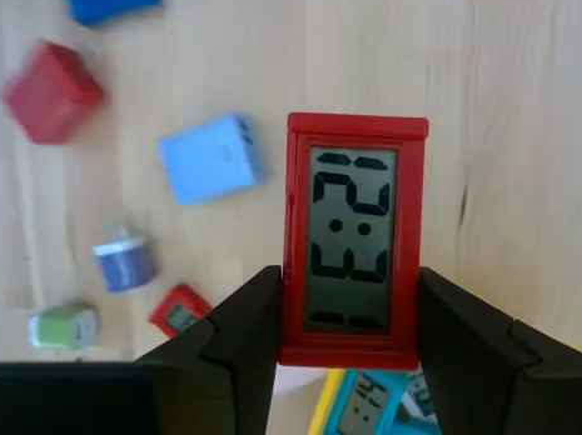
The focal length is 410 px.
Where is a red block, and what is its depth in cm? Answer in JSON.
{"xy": [50, 91], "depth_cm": 27.2}
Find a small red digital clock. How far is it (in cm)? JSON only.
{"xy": [356, 235], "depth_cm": 9.9}
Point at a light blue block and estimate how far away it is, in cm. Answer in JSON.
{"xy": [209, 159], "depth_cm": 25.2}
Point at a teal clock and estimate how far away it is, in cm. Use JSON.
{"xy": [364, 405], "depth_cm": 23.8}
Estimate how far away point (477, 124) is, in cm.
23.9
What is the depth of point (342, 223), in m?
0.099
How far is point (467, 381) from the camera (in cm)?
7.2
